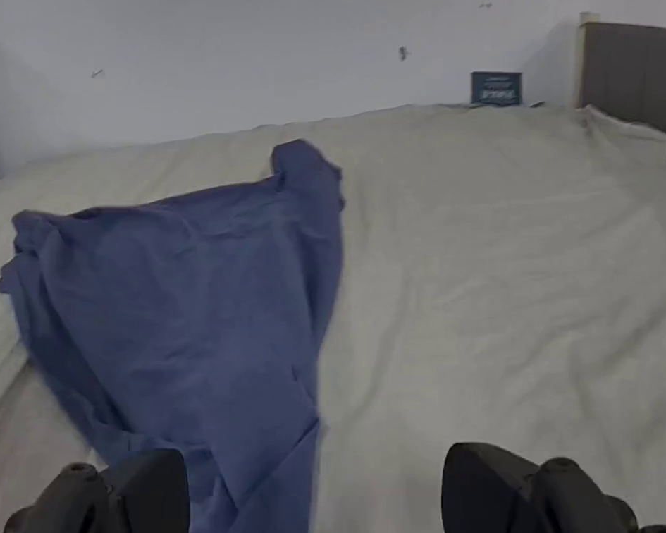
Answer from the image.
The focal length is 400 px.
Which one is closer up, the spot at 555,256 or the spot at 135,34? The spot at 555,256
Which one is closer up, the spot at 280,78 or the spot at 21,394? The spot at 21,394
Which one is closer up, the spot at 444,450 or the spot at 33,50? The spot at 444,450
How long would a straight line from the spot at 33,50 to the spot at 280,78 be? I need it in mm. 911 mm
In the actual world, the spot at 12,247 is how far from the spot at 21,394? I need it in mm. 406 mm
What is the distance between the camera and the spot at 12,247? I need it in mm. 554 mm
